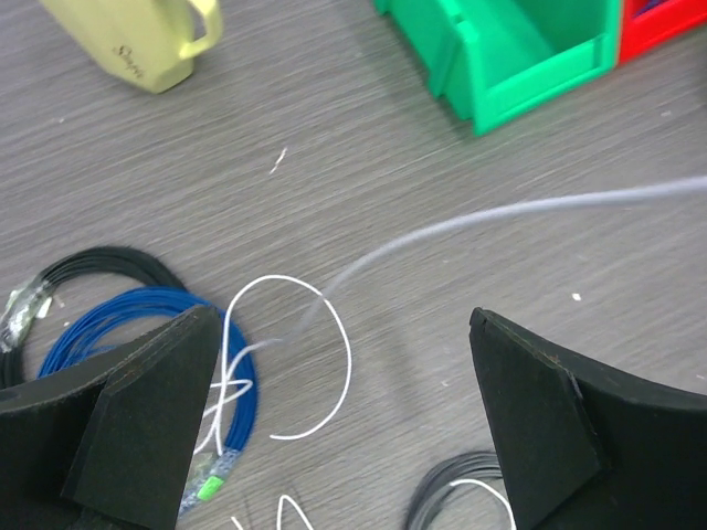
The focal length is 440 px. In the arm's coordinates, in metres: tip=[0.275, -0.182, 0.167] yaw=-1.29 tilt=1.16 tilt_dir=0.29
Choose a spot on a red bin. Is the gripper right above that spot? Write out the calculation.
Red bin: at (652, 21)
Going straight down, the gripper lands at: (348, 356)
Offset right in the picture ≈ 0.218 m
Offset up in the picture ≈ 0.233 m
Picture right, in the arm's axes = (cos(yaw), sin(yaw)) = (cos(-1.29), sin(-1.29)) = (0.277, -0.961)
Picture up, in the arm's axes = (-sin(yaw), cos(yaw)) = (0.961, 0.277)
Move = offset right · picture right + offset up · picture up = 0.218 · (0.277, -0.961) + 0.233 · (0.961, 0.277) = (0.284, -0.145) m
Target = tip + move = (0.275, -0.182) + (0.284, -0.145) = (0.559, -0.327) m
Distance to move = √(0.284² + (-0.145)²) = 0.319 m
Lined up (within 0.02 m)? 0.319 ≥ 0.02, so no
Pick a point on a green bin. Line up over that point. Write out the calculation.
Green bin: at (499, 57)
Going straight down, the gripper lands at: (348, 356)
Offset right in the picture ≈ 0.122 m
Offset up in the picture ≈ 0.238 m
Picture right, in the arm's axes = (cos(yaw), sin(yaw)) = (cos(-1.29), sin(-1.29)) = (0.277, -0.961)
Picture up, in the arm's axes = (-sin(yaw), cos(yaw)) = (0.961, 0.277)
Move = offset right · picture right + offset up · picture up = 0.122 · (0.277, -0.961) + 0.238 · (0.961, 0.277) = (0.263, -0.051) m
Target = tip + move = (0.275, -0.182) + (0.263, -0.051) = (0.538, -0.233) m
Distance to move = √(0.263² + (-0.051)²) = 0.268 m
Lined up to begin with (within 0.02 m)? 0.268 ≥ 0.02, so no
